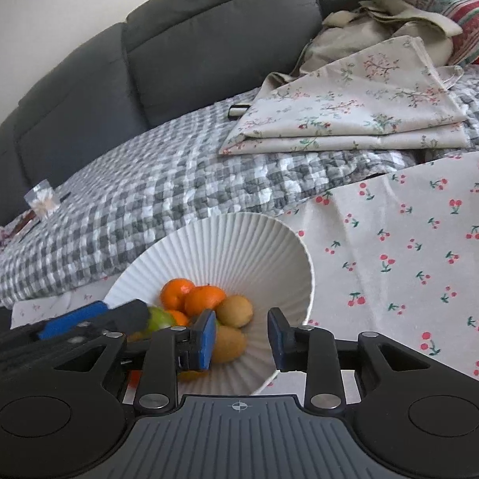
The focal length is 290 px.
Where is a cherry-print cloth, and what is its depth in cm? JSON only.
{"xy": [435, 256], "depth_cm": 19.5}
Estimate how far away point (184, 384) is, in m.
0.197
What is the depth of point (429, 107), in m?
0.260
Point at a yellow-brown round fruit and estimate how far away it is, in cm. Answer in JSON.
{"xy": [234, 311], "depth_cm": 21.3}
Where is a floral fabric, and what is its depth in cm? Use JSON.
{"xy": [382, 96], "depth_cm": 32.2}
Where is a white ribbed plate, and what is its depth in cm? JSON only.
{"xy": [250, 254], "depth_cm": 26.1}
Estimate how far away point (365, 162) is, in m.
0.268
